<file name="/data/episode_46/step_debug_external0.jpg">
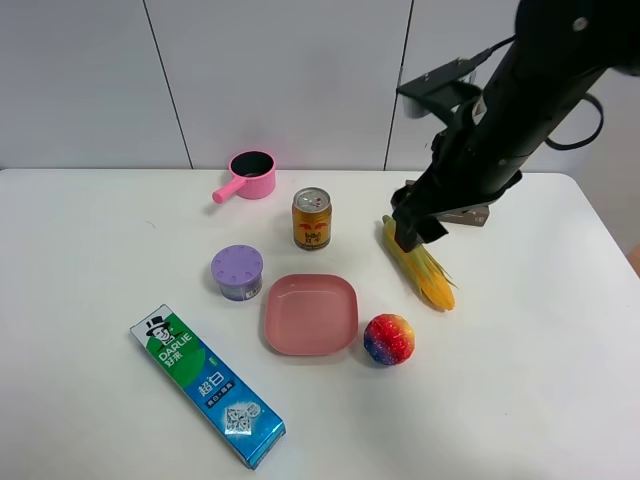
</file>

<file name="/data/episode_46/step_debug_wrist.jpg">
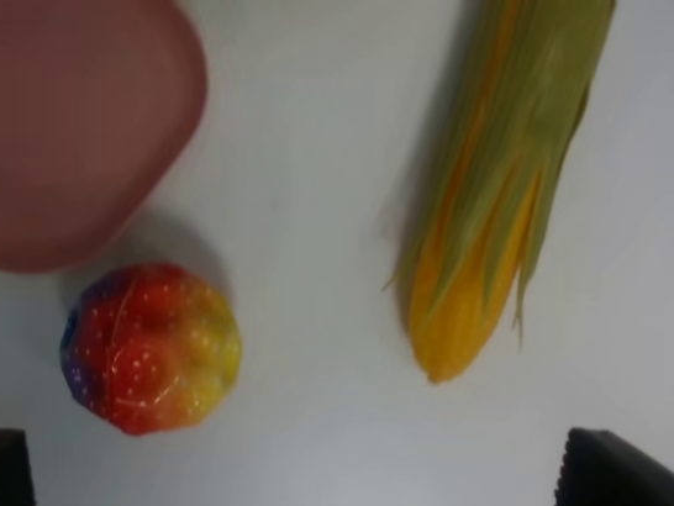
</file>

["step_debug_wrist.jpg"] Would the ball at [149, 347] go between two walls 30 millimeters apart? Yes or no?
No.
